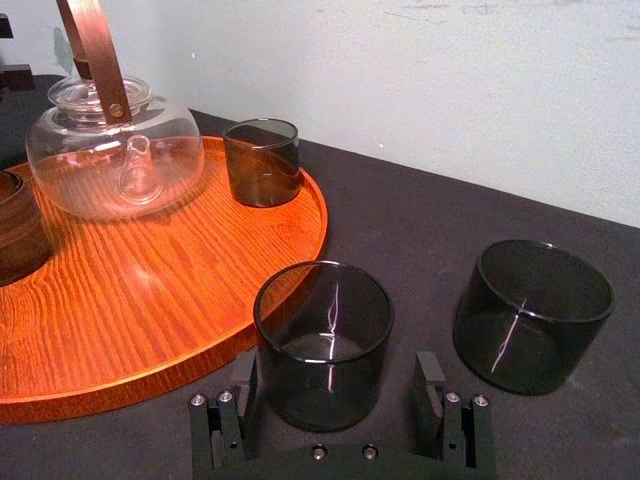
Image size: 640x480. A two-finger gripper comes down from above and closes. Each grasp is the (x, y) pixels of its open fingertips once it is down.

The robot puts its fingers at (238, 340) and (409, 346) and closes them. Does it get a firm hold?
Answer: Yes

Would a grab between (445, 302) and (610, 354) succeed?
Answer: Yes

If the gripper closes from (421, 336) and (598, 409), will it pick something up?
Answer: No

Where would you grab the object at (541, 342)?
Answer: [[449, 283], [612, 355]]

